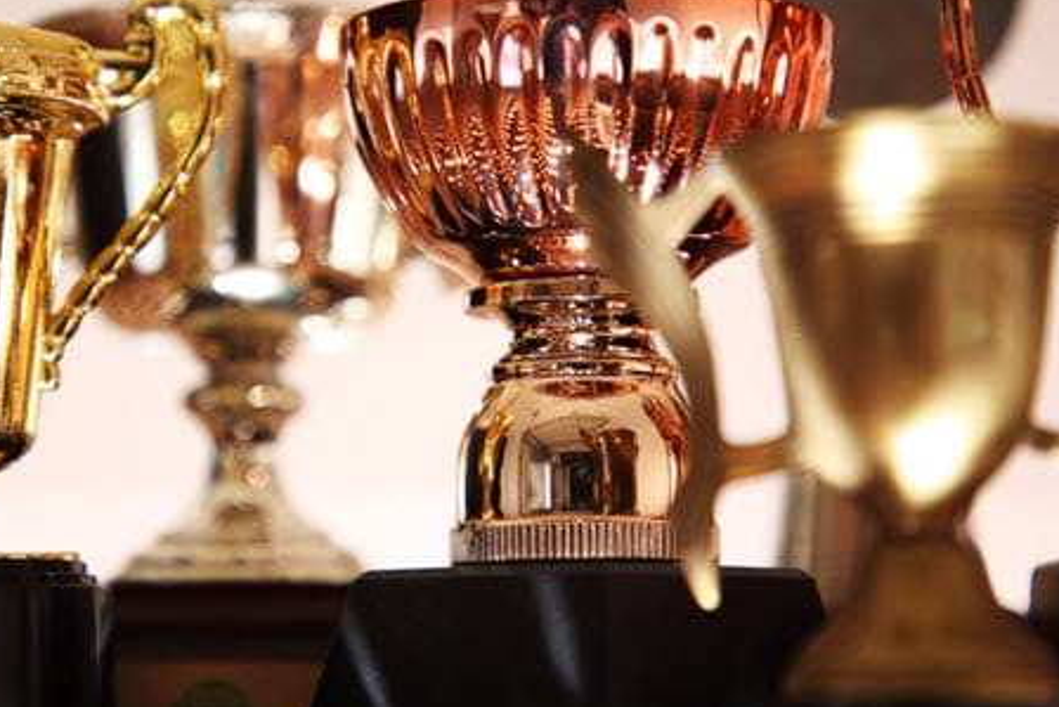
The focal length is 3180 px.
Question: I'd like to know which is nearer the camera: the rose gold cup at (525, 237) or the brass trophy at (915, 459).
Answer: Looks like the brass trophy.

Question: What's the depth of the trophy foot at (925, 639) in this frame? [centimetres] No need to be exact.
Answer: Close to 49 centimetres.

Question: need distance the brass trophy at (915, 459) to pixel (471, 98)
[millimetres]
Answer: That's roughly 162 millimetres.

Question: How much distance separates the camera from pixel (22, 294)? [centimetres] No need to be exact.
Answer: About 64 centimetres.

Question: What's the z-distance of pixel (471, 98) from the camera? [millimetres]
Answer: It's 624 millimetres away.

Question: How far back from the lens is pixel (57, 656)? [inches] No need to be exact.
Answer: It's 24 inches away.

